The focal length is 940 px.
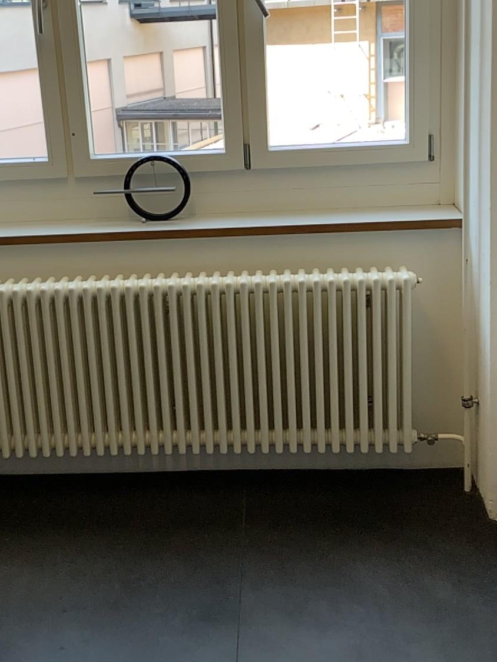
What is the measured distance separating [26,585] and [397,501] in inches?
46.4

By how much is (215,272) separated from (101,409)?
0.59 metres

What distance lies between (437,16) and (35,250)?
1.52 m

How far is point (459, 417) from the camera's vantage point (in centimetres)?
321

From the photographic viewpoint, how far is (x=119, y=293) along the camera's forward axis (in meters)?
2.99

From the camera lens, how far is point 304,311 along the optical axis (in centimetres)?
300

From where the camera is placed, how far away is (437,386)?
3.21 m

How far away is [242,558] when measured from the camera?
9.24ft

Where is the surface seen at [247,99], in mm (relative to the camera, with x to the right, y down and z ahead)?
(-3, -768, 3078)

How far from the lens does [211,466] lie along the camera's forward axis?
3.30 m

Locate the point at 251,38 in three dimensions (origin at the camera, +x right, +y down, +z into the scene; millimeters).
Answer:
(12, -953, 2996)

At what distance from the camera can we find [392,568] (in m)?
2.76

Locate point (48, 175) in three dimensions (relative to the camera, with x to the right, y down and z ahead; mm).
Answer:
(-696, -540, 3209)

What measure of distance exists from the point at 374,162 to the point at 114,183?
2.93ft

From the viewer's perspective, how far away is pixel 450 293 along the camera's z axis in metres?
3.09

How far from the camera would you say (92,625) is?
101 inches
